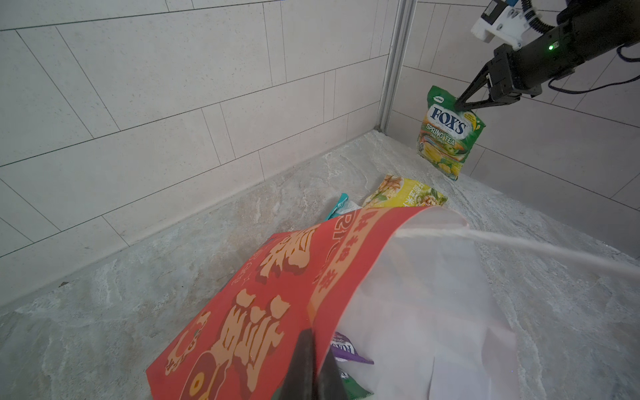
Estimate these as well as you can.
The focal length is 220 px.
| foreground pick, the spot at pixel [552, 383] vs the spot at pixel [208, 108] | the spot at pixel [552, 383] |
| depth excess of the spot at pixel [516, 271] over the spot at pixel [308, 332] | 12 inches |
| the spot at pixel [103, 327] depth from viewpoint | 13 inches |
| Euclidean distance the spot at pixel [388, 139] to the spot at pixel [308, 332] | 27 inches |
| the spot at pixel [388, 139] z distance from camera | 27 inches |
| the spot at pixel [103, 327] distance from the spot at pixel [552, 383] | 25 inches |
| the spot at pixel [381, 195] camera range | 20 inches |
